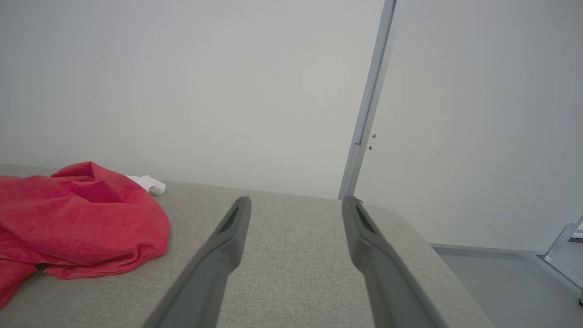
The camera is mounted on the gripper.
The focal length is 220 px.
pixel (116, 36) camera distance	50.6 cm.
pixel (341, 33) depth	53.7 cm.
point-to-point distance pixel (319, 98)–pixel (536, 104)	68.0 cm.
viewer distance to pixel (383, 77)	60.5 cm.
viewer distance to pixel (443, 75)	61.6 cm.
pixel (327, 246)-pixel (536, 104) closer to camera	Pixel (327, 246).
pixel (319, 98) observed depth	59.1 cm.
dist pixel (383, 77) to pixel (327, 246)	48.5 cm.
